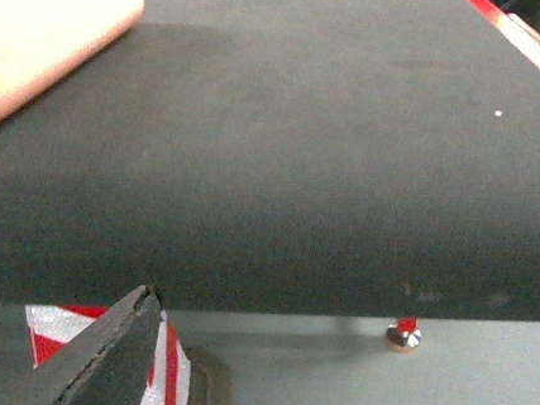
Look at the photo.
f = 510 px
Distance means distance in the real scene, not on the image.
The vector from the spot at (192,153) to the spot at (466,194) has a length of 152 mm.
Seen from the camera, the spot at (458,151) lies at a depth of 282 mm.
A straight line from the spot at (116,143) to the spot at (304,95) would be 130 mm long.
From the viewpoint of this photo, the spot at (304,95) is 355 mm away.
The depth of the spot at (120,281) is 270 mm.
